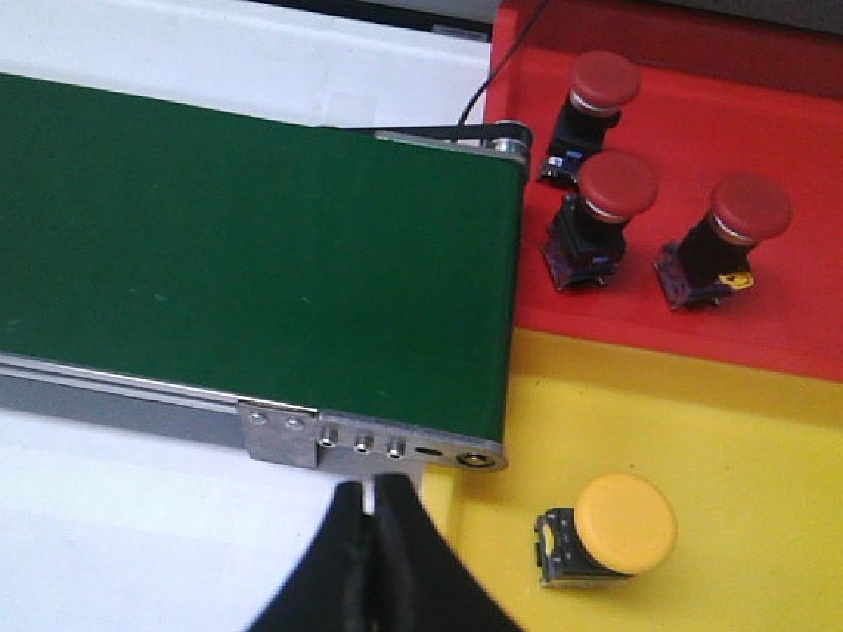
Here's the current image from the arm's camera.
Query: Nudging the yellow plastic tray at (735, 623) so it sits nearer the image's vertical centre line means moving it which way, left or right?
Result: left
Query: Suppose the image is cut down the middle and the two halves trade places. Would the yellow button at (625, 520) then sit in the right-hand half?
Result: no
